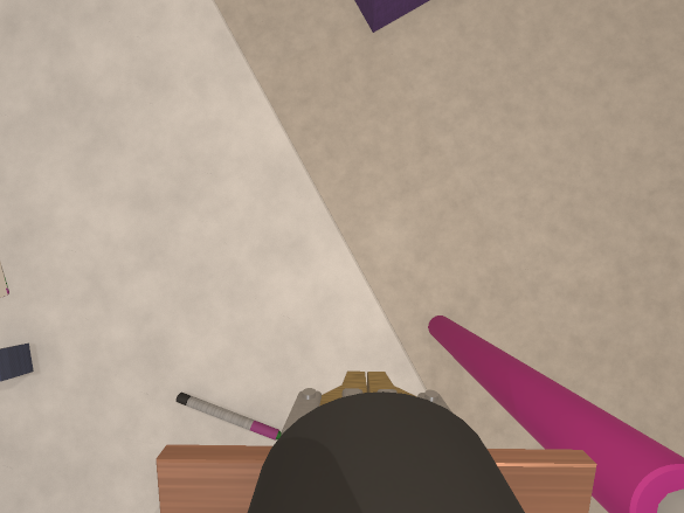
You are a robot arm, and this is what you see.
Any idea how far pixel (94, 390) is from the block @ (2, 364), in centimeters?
8.2 cm

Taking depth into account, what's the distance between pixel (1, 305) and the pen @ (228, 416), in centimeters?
27.1 cm

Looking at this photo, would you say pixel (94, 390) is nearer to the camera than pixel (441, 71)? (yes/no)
yes

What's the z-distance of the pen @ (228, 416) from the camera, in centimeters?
32.1 cm

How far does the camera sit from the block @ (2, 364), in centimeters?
32.2 cm

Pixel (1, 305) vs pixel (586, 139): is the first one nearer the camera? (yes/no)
yes

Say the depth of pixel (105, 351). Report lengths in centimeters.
34.3 cm

